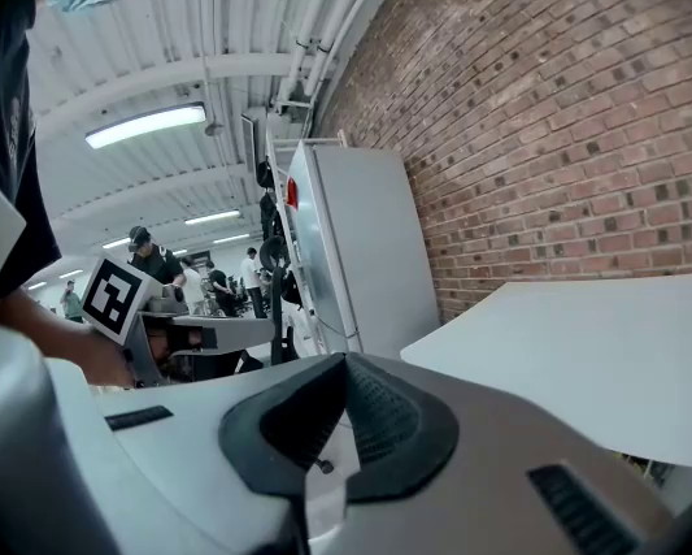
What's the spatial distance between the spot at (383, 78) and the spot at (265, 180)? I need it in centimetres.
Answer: 103.6
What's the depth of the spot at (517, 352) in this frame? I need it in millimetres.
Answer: 320
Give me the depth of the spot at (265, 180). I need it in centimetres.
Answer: 117.5
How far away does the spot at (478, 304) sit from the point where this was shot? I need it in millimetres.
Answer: 601
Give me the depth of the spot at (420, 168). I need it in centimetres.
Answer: 92.8
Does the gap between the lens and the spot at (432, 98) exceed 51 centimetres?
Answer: Yes.
